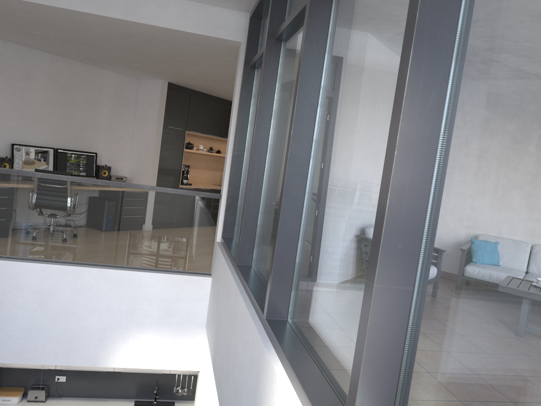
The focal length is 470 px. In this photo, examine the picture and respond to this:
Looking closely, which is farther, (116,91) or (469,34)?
(116,91)

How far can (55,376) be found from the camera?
23.6ft

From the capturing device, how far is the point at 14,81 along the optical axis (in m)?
6.76

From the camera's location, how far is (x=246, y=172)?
462 cm

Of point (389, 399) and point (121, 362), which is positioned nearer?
point (389, 399)

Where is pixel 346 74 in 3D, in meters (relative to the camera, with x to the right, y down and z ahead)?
(0.34, -0.58, 2.12)

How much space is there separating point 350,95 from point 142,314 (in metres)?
3.75

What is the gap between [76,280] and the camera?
4.78m

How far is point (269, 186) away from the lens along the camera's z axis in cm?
348

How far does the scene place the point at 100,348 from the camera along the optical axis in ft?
16.1

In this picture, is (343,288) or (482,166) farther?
(343,288)

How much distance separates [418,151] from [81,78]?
7457 mm

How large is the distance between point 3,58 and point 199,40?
11.1ft

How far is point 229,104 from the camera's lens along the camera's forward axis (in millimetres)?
9964

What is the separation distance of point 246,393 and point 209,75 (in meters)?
5.52

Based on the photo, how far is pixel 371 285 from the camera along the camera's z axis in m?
1.34

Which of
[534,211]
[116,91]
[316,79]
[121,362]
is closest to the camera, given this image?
[534,211]

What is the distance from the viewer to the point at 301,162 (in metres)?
2.51

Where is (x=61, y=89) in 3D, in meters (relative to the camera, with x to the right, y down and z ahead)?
(-3.29, -1.78, 7.36)

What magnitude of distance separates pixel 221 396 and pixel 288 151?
2.03 m

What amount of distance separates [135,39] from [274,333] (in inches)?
167

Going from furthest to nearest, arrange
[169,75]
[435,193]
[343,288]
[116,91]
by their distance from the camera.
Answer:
[116,91] > [169,75] > [343,288] > [435,193]

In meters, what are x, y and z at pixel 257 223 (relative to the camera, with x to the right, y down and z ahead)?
(-0.11, 0.16, 3.76)
